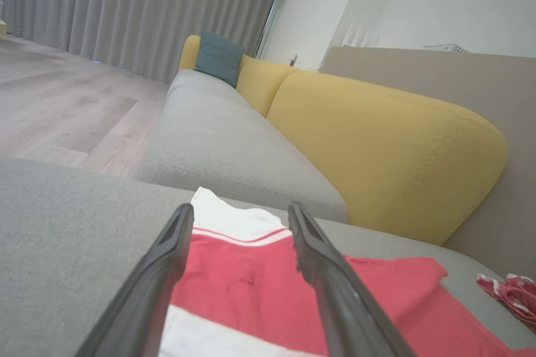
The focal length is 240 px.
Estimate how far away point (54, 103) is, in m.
1.42
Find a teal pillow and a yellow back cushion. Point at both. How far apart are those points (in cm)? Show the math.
Teal pillow: at (220, 53), depth ≈ 242.4 cm
Yellow back cushion: at (408, 152), depth ≈ 60.6 cm
Difference in the image plane ≈ 141.4 cm
Depth difference = 242.4 - 60.6 = 181.8 cm
Straight-line distance = √(difference in the image plane² + depth difference²) = √(141.4² + 181.8²) = 230.3 cm
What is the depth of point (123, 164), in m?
1.11
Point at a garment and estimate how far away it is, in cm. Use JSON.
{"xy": [242, 310], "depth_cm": 19.6}
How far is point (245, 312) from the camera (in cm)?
19.6
